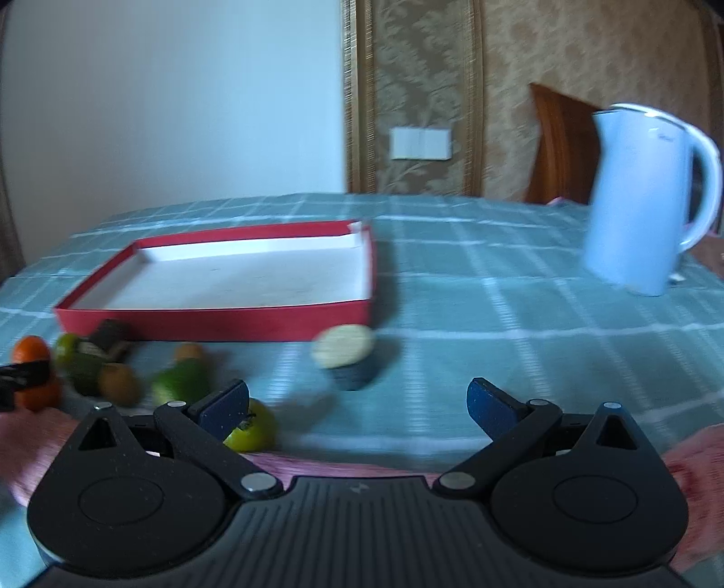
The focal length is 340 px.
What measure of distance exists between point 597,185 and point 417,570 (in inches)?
18.55

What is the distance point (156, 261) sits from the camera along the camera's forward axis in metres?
0.397

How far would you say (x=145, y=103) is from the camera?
0.705 meters

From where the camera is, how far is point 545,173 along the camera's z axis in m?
0.906

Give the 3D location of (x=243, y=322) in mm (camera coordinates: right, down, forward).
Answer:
(-84, 15, 237)

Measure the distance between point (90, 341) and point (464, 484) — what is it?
0.888ft

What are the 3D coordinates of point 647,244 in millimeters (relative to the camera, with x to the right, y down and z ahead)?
(343, -68, 290)

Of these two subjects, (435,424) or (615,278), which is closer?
(435,424)

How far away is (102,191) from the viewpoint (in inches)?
30.95

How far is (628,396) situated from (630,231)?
23.1 centimetres

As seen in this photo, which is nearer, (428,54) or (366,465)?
(366,465)

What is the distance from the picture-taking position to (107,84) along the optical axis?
634 millimetres

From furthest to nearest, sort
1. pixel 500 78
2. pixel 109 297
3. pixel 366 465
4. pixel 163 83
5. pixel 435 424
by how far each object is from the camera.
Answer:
pixel 500 78 → pixel 163 83 → pixel 109 297 → pixel 435 424 → pixel 366 465

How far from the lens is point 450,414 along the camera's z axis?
0.623 feet

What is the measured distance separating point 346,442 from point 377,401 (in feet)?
0.118

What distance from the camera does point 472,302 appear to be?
30.2 cm

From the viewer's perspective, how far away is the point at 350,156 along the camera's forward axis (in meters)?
0.831

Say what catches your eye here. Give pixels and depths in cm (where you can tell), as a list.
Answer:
- shallow red box (217, 322): 23.7 cm
- white electric kettle (647, 199)
